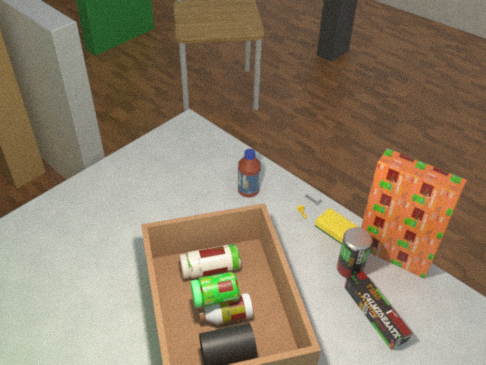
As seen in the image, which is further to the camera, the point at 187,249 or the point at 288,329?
the point at 187,249

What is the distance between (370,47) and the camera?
3.526 m

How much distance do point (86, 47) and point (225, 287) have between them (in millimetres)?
2647

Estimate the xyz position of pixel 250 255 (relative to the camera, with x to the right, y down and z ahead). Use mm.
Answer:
(20, 180, 1376)

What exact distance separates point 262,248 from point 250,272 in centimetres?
8.1

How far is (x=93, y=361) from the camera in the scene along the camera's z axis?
1.170 meters

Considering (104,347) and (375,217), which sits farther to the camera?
(375,217)

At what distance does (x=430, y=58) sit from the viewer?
344.4 cm

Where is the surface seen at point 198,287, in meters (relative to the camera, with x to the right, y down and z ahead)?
(-0.094, 0.223, 1.170)

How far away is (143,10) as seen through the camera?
137.32 inches

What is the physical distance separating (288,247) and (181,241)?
271 mm

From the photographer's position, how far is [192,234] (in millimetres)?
1337

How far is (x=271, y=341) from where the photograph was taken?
3.966 feet

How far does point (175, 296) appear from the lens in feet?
4.215

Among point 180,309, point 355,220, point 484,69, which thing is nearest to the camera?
point 180,309

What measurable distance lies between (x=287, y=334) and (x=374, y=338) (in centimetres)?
19.3

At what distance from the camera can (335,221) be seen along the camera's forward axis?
1.426 m
